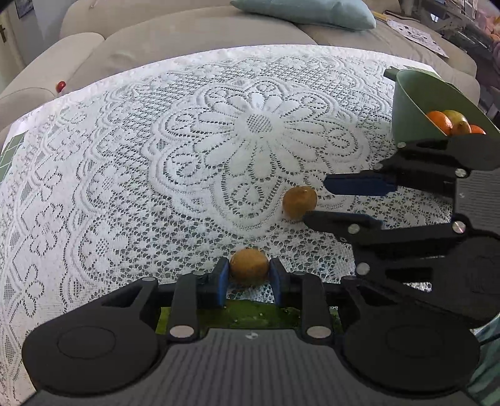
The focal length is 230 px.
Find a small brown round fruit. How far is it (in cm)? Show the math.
Location: (301, 199)
Edges: (284, 212), (314, 189)
Apparent size = sqrt((314 - 284)**2 + (212 - 189)**2) = 38 px
Real size ~ 3.0 cm
Depth = focal length * real size / apparent size = 230 * 3.0 / 38 = 18.2 cm
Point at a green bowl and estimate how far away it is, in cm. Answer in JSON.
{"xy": [421, 93], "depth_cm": 22.8}
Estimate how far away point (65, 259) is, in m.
0.168
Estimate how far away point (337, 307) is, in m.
0.095
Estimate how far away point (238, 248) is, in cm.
17.8
